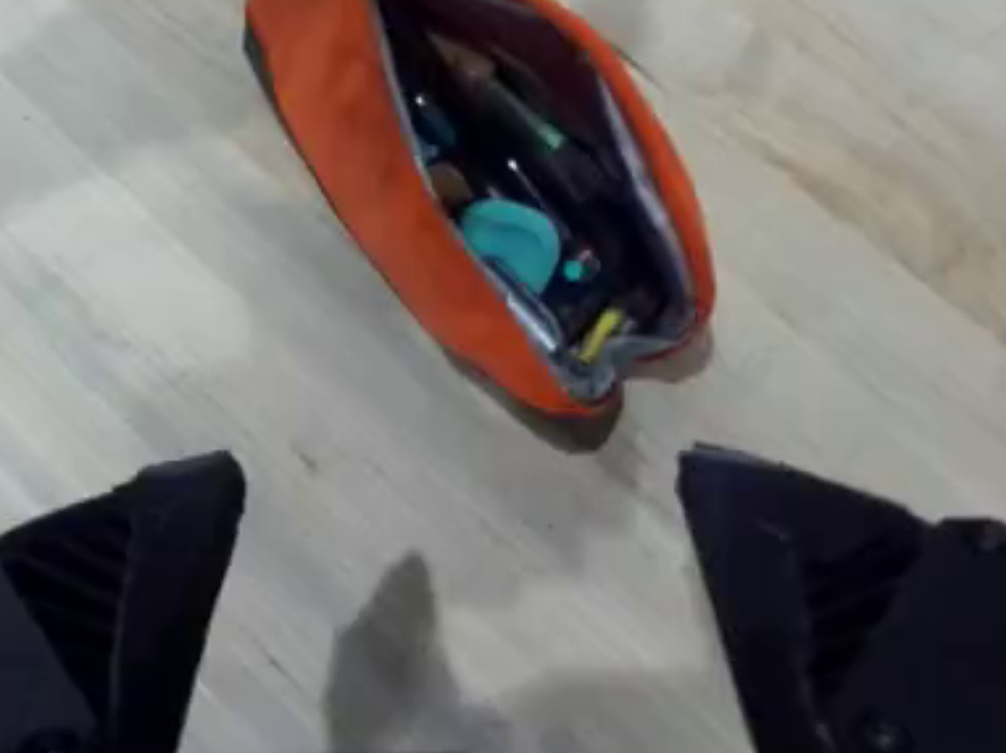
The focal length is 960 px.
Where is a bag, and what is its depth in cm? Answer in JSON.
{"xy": [475, 130], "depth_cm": 36.1}
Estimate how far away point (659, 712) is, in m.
0.346
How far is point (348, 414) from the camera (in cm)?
37.9
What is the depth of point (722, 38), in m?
0.397
